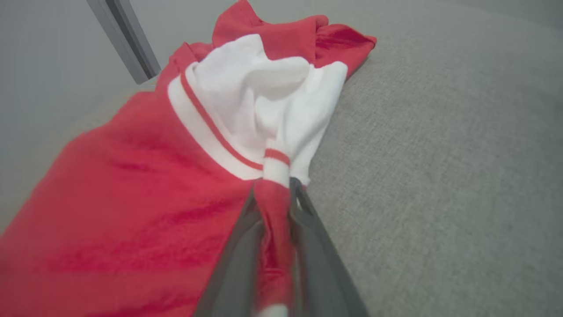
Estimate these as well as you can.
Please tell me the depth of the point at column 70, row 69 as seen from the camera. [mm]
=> roughly 370 millimeters
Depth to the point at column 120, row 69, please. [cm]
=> roughly 44.2 centimeters
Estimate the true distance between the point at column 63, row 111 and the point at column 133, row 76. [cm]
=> roughly 15.1 centimeters
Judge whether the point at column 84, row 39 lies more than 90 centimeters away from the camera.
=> no
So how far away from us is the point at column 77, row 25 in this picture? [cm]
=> roughly 35.4 centimeters
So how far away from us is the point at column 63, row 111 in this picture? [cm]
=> roughly 38.5 centimeters
